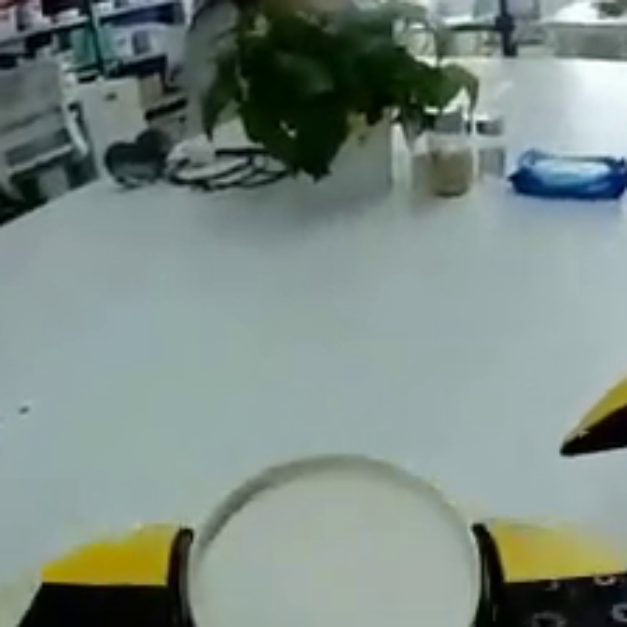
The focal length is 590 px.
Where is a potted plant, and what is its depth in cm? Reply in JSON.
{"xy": [320, 85], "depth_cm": 74.3}
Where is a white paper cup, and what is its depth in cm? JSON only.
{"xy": [331, 575], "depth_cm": 8.7}
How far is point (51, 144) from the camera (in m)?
2.854
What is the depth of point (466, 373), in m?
0.487
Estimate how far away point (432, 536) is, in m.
0.090
